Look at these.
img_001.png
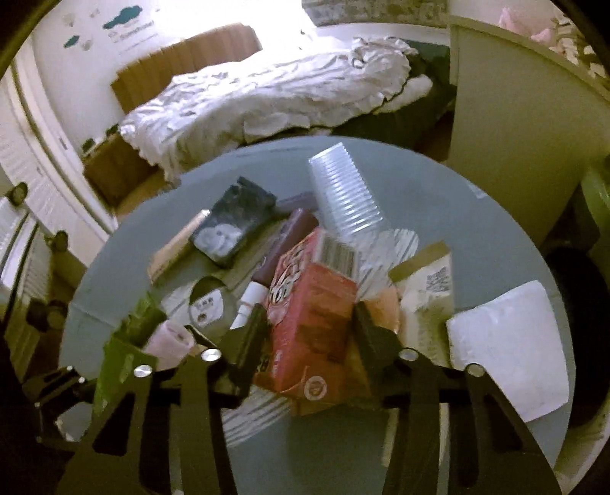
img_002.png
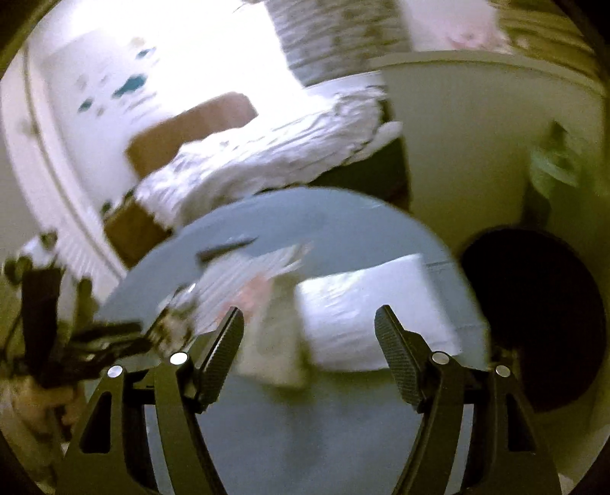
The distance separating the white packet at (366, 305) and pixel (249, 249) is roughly 20 cm.
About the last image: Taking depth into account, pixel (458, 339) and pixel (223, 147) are 237 cm apart.
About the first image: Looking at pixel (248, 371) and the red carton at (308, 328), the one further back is the red carton at (308, 328).
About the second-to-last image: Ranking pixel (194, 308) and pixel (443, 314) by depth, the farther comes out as pixel (194, 308).
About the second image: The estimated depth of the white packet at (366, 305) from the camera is 17 cm.
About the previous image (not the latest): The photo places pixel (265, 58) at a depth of 161 cm.
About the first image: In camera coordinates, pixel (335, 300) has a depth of 11 cm.
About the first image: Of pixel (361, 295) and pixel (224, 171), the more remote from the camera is pixel (224, 171).
